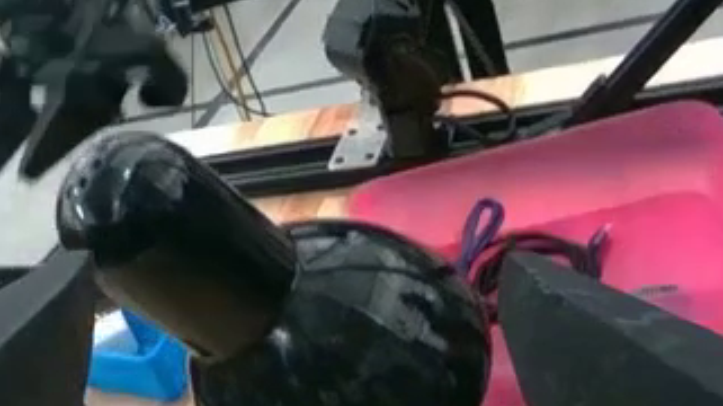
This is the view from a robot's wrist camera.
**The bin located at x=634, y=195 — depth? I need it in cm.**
Approximately 58.0 cm

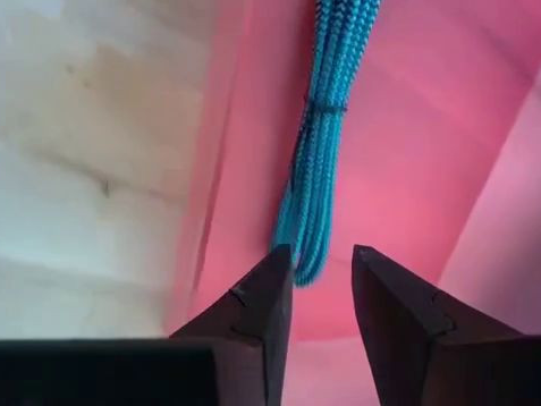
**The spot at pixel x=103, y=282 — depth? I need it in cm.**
Approximately 16.7 cm

